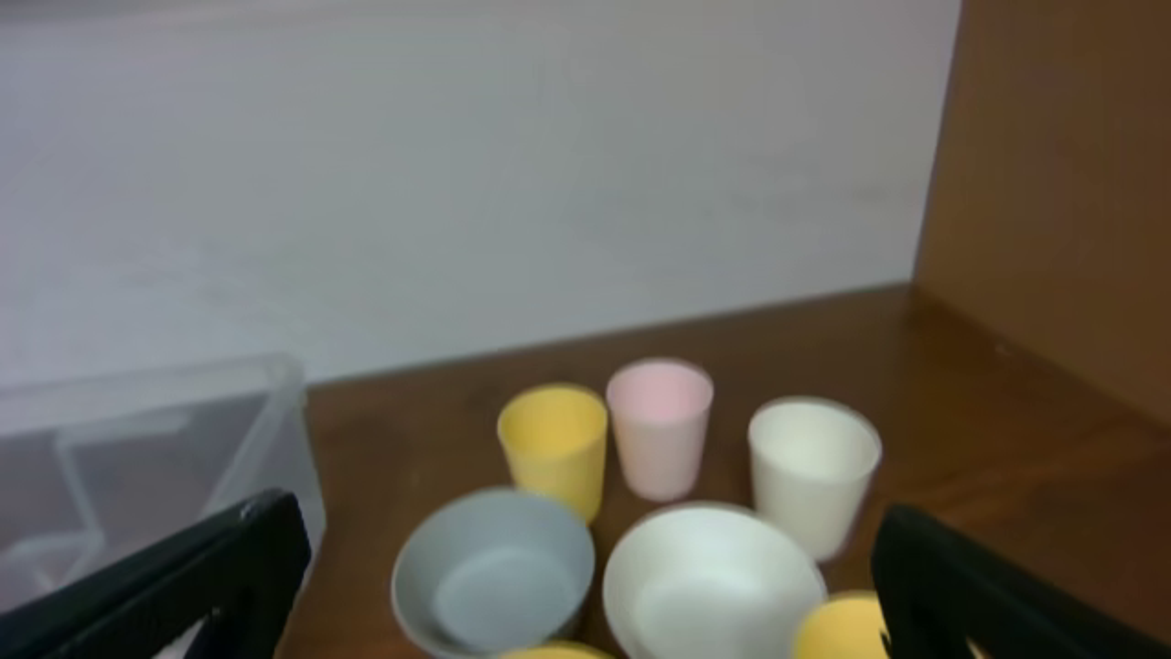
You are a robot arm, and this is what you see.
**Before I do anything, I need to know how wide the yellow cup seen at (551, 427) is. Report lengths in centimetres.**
6.8 cm

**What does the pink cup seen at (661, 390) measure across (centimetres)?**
6.2 cm

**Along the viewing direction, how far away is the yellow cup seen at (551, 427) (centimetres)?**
44.4 cm

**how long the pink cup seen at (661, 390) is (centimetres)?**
10.5 cm

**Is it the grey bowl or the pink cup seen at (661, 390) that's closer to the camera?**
the grey bowl

